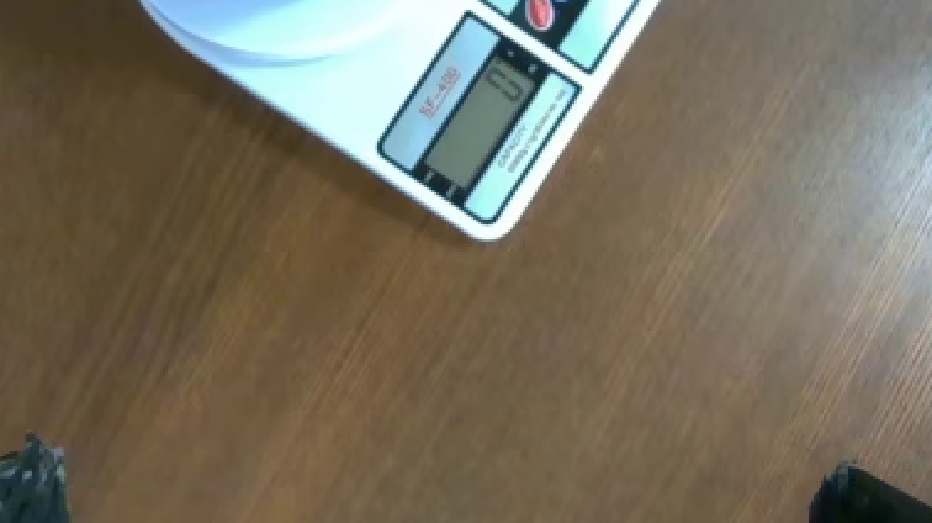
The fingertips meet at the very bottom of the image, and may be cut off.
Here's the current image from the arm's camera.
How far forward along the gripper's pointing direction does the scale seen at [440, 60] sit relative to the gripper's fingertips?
~24.3 centimetres.
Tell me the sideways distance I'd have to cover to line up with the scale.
Left by 0.4 centimetres.
